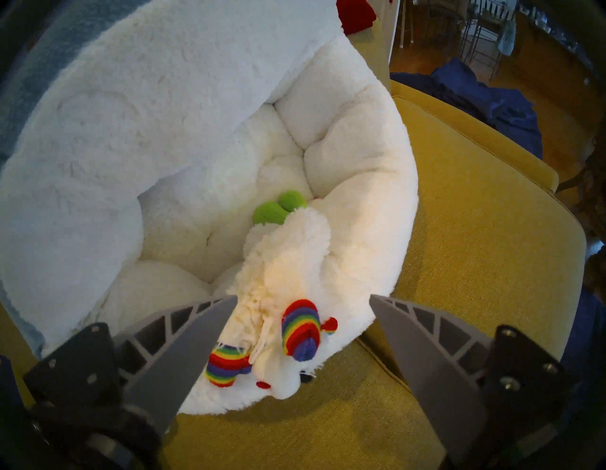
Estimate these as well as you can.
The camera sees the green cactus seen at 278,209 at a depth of 28 cm.
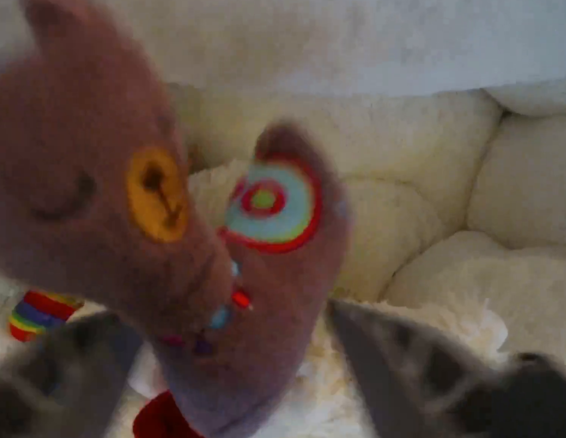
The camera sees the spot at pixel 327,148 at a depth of 26 cm.
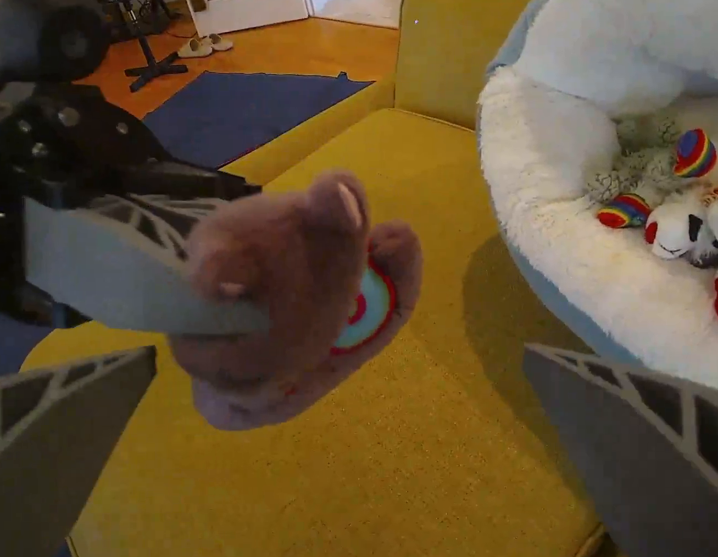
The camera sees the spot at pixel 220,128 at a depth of 227 cm.
